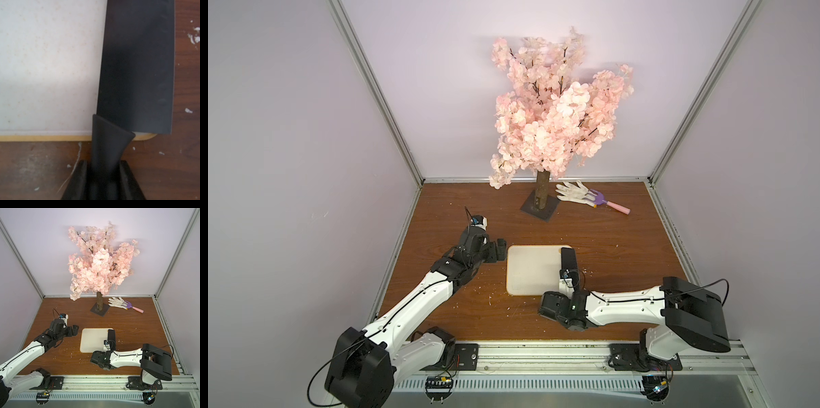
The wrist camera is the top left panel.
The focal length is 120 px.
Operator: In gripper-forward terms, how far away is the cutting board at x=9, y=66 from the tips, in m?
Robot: 0.041 meters
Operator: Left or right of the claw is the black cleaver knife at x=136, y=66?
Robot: right
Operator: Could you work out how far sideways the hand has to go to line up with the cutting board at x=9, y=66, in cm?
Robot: left: 7.9 centimeters
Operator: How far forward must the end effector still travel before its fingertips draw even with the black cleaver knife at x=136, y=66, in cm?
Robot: 4.5 centimeters
